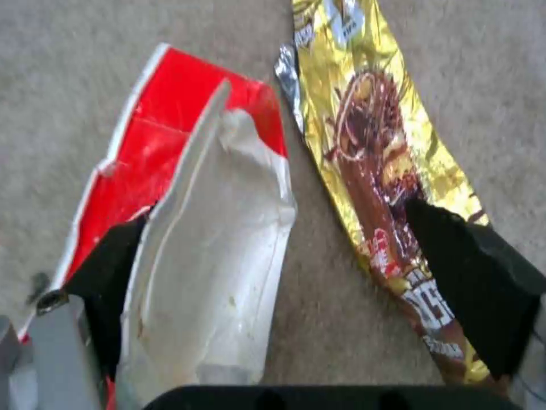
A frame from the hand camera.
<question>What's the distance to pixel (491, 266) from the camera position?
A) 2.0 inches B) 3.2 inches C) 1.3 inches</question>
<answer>B</answer>
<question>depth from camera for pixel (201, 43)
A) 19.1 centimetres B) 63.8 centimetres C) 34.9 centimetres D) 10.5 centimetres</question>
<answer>A</answer>
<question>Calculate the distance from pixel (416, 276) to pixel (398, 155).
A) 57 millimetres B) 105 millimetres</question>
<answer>A</answer>
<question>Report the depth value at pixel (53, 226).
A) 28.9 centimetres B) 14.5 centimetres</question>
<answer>B</answer>
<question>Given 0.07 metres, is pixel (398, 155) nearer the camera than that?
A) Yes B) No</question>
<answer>B</answer>
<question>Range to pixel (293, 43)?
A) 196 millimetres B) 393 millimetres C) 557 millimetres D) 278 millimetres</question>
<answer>A</answer>
